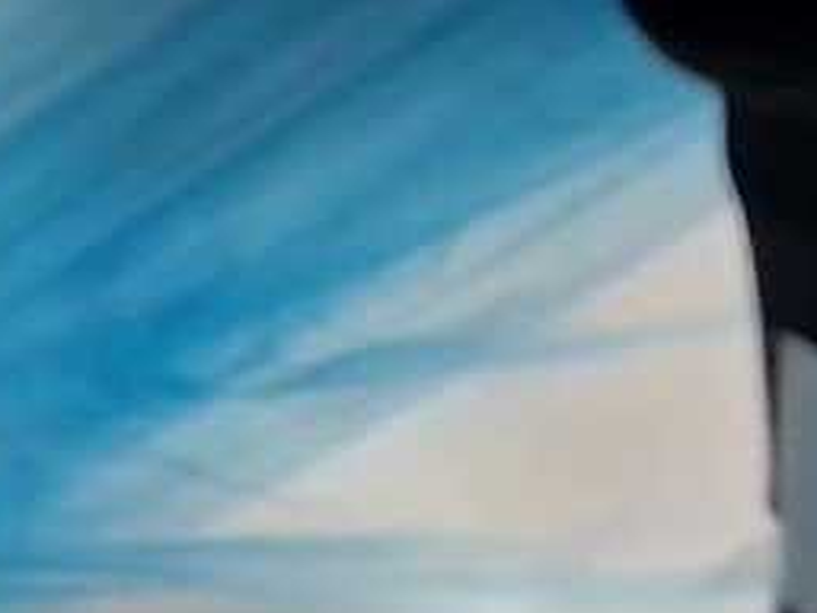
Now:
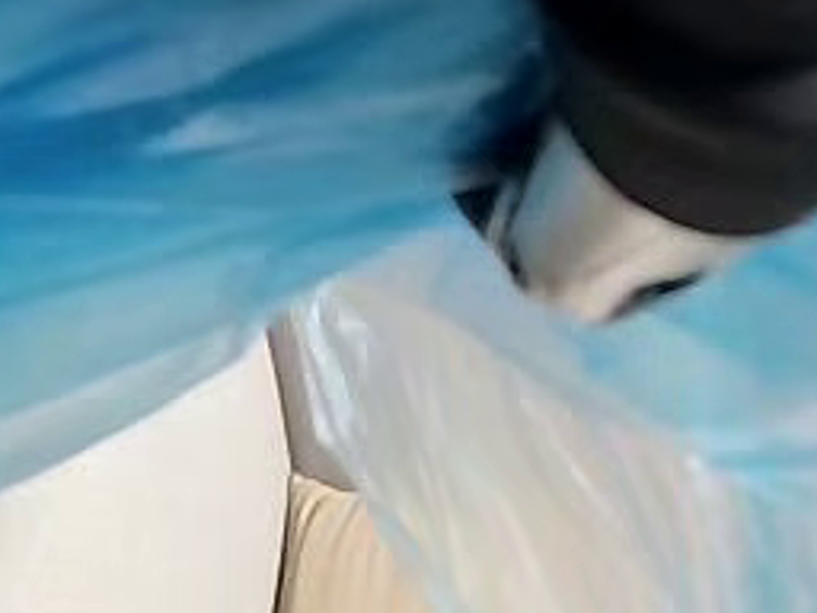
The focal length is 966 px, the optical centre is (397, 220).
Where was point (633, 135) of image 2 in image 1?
on the gripper
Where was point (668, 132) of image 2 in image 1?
on the gripper
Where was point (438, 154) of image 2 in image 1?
moved
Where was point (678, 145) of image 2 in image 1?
on the gripper
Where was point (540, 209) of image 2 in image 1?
moved
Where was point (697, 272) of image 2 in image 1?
on the gripper
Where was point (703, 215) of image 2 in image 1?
on the gripper
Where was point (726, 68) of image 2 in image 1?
on the gripper
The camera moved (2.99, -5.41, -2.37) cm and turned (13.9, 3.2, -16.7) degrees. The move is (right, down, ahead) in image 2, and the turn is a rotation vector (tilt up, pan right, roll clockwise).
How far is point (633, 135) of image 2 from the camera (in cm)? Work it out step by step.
Same point in image 1: it moves with the camera, so can't triangulate
Estimated depth ≈ 6.9 cm
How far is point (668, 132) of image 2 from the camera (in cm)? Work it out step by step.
Same point in image 1: it moves with the camera, so can't triangulate
Estimated depth ≈ 6.7 cm
